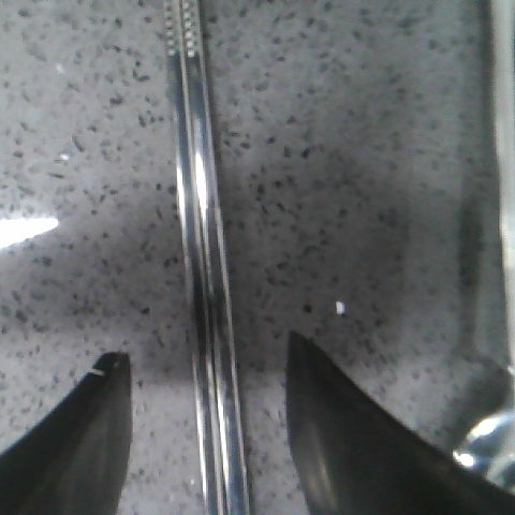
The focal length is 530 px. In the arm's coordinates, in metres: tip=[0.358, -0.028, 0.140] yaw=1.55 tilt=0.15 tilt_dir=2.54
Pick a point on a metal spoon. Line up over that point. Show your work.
Metal spoon: pixel (504, 445)
Going straight down, the gripper lands at: (206, 342)
Error right in the image ≈ 0.090 m
Error up in the image ≈ -0.041 m
Image right, in the arm's axes = (cos(yaw), sin(yaw)) = (cos(1.55), sin(1.55)) = (0.021, 1.000)
Image up, in the arm's axes = (-sin(yaw), cos(yaw)) = (-1.000, 0.021)
Move = error right × image right + error up × image up = 0.090 × (0.021, 1.000) + (-0.041) × (-1.000, 0.021) = (0.043, 0.089) m
Goal = tip + move = (0.358, -0.028) + (0.043, 0.089) = (0.401, 0.061) m
Length of the move = √(0.043² + 0.089²) = 0.099 m
Lined up before the move (within 0.02 m)? 0.099 ≥ 0.02, so no
